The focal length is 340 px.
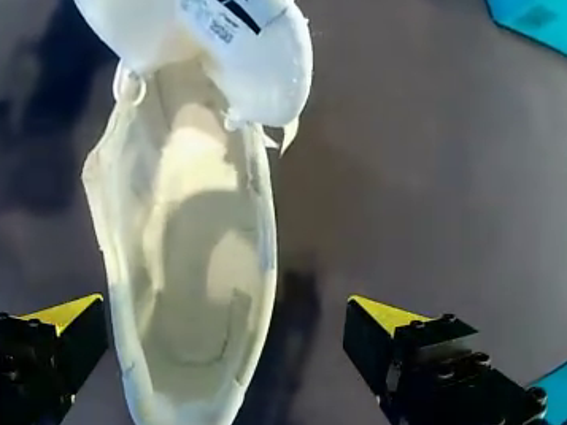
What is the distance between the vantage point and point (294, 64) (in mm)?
77

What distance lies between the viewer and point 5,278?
7.62 inches

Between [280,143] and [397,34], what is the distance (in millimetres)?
145

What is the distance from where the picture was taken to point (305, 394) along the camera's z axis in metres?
0.236

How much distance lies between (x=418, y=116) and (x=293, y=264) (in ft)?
0.498

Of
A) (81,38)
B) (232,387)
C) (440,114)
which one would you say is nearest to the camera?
(232,387)

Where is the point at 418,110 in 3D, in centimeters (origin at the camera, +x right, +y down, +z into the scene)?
(11.2, -7.9, 24.7)

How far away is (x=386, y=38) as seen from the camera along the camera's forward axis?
0.242 metres

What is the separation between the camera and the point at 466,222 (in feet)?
0.840

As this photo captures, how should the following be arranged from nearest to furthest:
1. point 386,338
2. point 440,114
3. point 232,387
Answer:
point 386,338, point 232,387, point 440,114

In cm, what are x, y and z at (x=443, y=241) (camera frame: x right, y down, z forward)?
(13.2, 2.6, 25.2)

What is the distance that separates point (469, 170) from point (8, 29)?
1.392 ft

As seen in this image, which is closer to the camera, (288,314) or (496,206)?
(288,314)

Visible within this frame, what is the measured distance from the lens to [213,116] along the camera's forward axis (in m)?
0.208

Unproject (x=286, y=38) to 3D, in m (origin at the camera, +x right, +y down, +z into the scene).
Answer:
(0.002, -0.041, 0.073)

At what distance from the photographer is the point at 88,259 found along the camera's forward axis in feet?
0.678

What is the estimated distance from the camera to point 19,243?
0.196 meters

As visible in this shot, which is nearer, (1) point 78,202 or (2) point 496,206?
(1) point 78,202

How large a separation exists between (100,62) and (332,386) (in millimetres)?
309

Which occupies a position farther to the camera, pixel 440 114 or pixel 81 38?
pixel 440 114

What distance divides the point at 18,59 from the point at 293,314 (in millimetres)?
302

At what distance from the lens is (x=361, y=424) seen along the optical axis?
0.246 m

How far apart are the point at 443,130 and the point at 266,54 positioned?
8.56 inches
